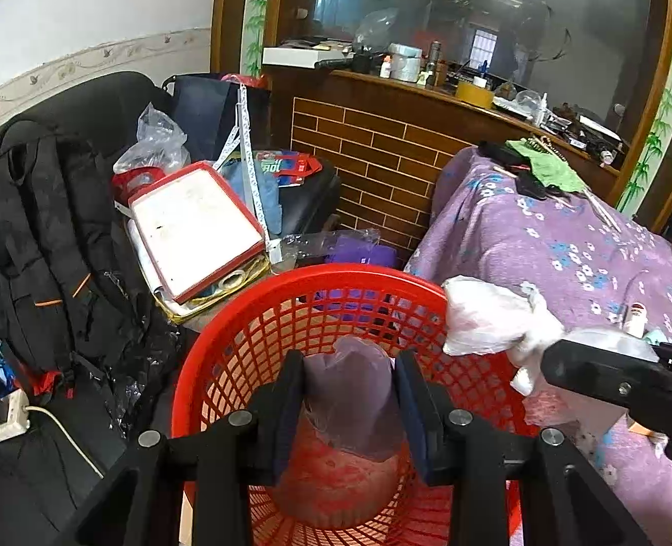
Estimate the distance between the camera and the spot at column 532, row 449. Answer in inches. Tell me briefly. 2.4 inches, roughly.
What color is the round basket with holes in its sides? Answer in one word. Red
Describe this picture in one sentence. A black gripper holds a crumpled plastic bag over a plastic basket in a cluttered room with a backpack, a flowered purple cloth and a shelf full of small items.
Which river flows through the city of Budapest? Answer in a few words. The Danube
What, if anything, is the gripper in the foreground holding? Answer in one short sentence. It is holding a crumpled, translucent plastic bag between its two black jaws.
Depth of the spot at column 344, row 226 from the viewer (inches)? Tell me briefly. Approximately 43.9 inches.
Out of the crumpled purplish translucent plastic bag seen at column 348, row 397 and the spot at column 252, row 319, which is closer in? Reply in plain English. The crumpled purplish translucent plastic bag seen at column 348, row 397, I think.
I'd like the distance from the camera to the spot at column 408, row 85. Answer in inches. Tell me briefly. 28.7 inches from the camera.
